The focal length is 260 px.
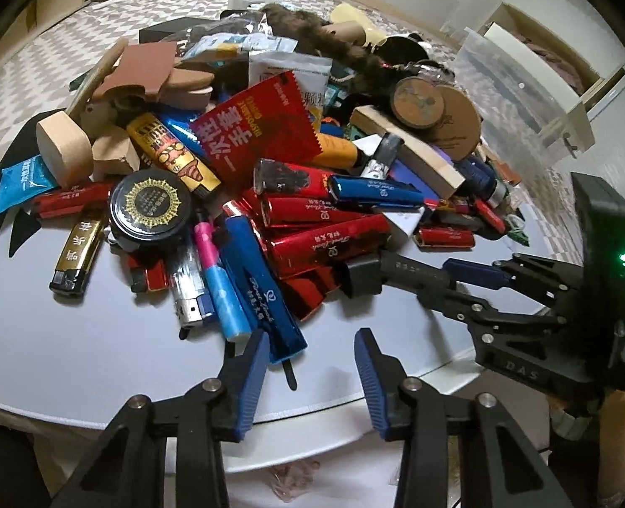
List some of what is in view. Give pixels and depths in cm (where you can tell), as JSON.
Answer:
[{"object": "shiny blue lighter", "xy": [266, 301], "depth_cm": 12.7}, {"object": "clear plastic box", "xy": [513, 84]}, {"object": "round grey table", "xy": [82, 343]}]

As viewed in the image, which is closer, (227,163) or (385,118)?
(227,163)

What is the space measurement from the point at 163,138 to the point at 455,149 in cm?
25.9

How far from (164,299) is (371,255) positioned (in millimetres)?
122

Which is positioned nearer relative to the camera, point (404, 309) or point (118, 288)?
point (118, 288)

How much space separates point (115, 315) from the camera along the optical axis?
0.105 meters

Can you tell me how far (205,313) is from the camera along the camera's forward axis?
117mm

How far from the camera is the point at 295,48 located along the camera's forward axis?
0.175 meters

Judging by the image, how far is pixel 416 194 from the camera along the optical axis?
0.599ft

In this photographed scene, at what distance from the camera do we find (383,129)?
0.208 metres

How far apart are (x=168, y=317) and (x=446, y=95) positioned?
0.313 m

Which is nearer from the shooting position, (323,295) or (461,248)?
(323,295)

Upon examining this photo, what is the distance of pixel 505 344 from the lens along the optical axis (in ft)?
0.322

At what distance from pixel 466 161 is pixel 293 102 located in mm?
211

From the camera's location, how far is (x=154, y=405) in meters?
0.060

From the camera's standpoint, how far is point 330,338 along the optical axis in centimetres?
14.4

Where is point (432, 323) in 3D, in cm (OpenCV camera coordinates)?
(8.9, 5.1, 17.1)

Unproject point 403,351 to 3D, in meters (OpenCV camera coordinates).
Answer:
(0.061, 0.064, 0.154)
